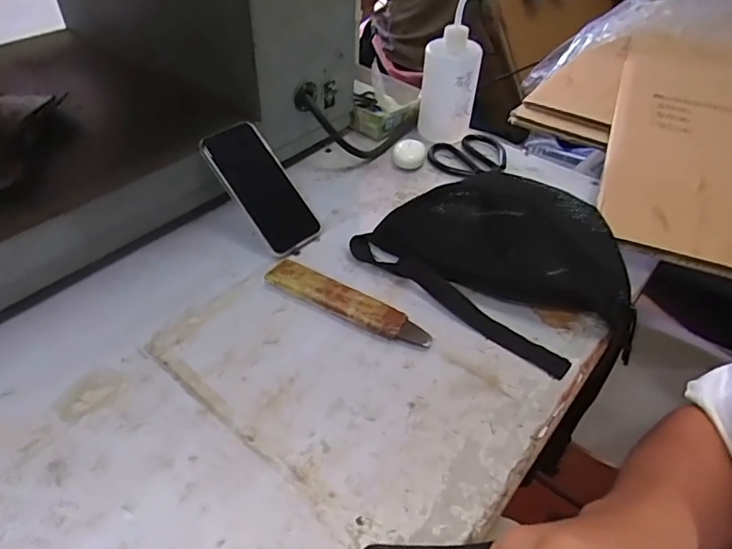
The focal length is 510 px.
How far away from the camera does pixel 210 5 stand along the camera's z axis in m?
0.60

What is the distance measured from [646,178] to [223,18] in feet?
1.82

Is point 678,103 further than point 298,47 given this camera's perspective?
Yes

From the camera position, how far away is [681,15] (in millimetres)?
920

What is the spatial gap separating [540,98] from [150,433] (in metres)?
0.69

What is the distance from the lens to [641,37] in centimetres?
90.3

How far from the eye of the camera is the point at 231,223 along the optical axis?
23.85 inches

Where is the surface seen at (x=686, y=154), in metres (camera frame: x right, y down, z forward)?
(0.407, -0.153, 0.666)

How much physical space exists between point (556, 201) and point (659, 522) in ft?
1.08

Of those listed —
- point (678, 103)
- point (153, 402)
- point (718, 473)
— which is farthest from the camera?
point (678, 103)

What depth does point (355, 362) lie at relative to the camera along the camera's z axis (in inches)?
19.00

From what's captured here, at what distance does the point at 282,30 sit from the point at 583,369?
0.51m

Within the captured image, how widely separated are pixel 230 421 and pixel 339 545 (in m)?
0.14

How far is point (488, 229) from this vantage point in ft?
1.78

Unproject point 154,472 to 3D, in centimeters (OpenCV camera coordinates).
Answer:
(-16.9, 15.8, 39.7)

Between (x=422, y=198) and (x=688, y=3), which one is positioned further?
(x=688, y=3)

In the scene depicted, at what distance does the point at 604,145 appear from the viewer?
71.9 cm

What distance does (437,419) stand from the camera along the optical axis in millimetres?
441

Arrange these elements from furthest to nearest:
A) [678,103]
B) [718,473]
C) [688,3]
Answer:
[688,3] > [678,103] > [718,473]

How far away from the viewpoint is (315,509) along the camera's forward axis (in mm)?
383

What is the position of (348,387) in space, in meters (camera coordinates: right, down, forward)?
(-0.016, 0.102, 0.461)

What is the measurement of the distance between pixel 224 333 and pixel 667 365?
0.76 meters
